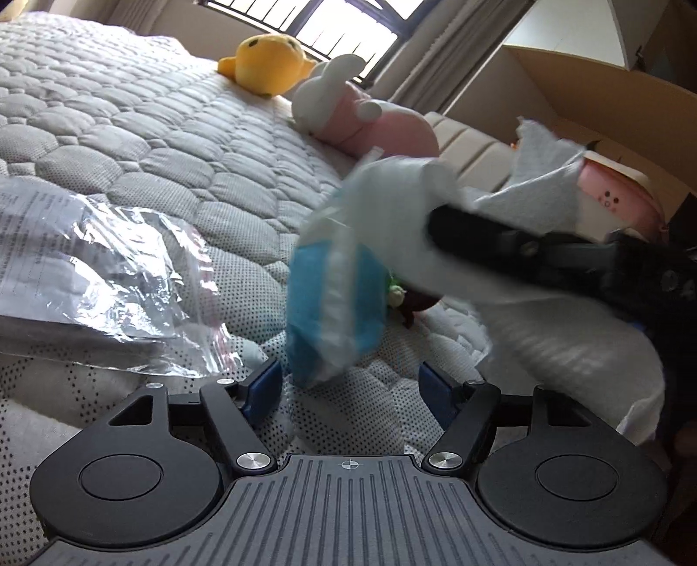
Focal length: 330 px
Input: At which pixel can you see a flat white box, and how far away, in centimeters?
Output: I don't see a flat white box.
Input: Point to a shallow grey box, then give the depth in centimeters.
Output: I can't tell, because I don't see any shallow grey box.
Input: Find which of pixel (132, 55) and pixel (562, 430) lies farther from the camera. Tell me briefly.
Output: Pixel (132, 55), I'd say.
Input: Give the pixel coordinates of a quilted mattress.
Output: (174, 131)
